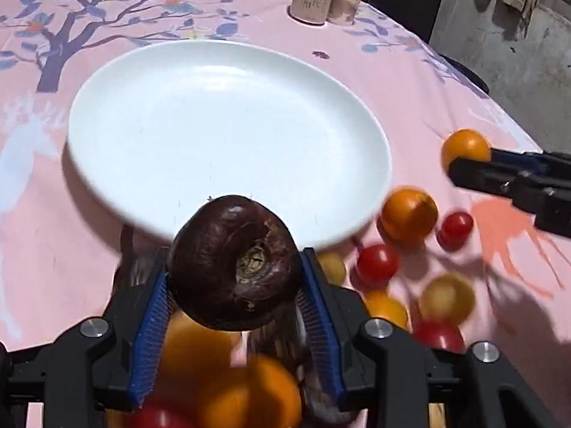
The glossy white ceramic-looking plate @ column 229, row 132 lies at a distance from the dark fruit @ column 233, row 262 of about twenty-two centimetres.
Between the dark fruit @ column 233, row 262 and the glossy white ceramic-looking plate @ column 229, row 132, the greater distance from the camera belongs to the glossy white ceramic-looking plate.
A grasp on the dark fruit @ column 233, row 262 requires a jaw opening of about four centimetres.
